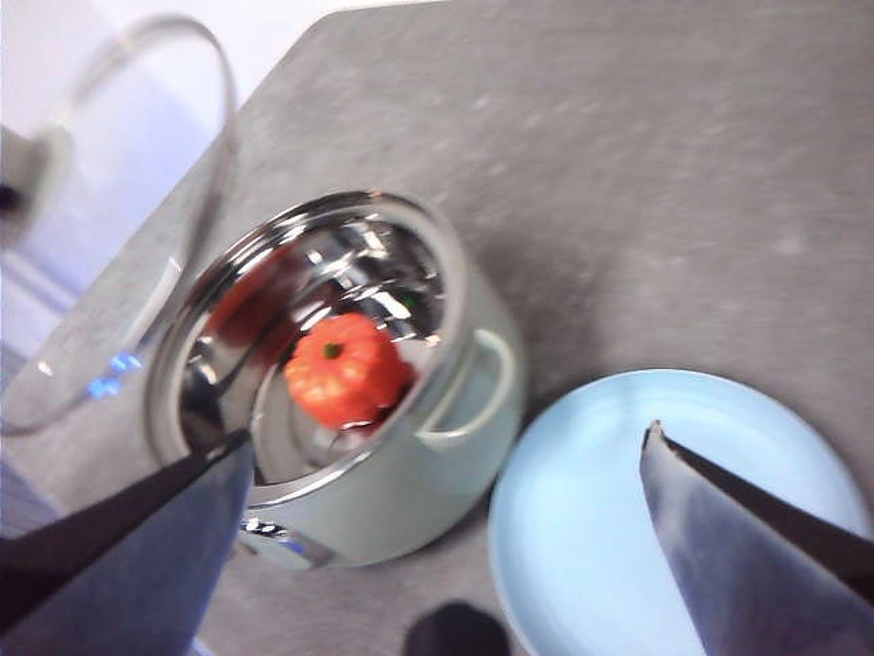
Q1. I want to know how far the pumpkin is from the camera. Round it.
A1. Around 39 centimeters

Q2. Tell me the sideways distance I'd have to cover to line up with the pumpkin. Round it.
A2. 7 centimeters to the left

